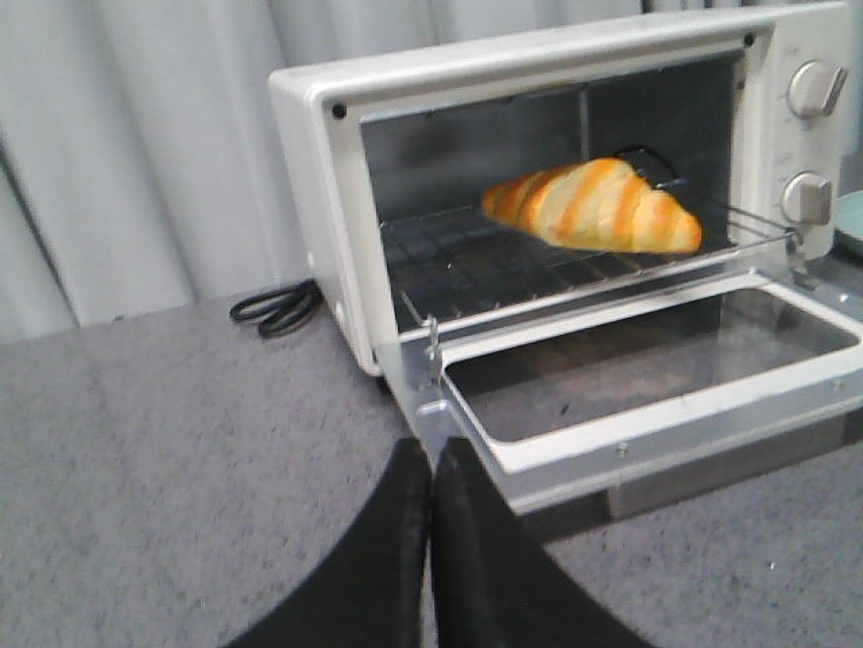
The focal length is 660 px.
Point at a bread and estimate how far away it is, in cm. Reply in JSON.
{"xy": [591, 205], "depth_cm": 41.2}
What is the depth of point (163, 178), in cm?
60.0
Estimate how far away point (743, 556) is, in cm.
28.5
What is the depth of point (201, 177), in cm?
60.9
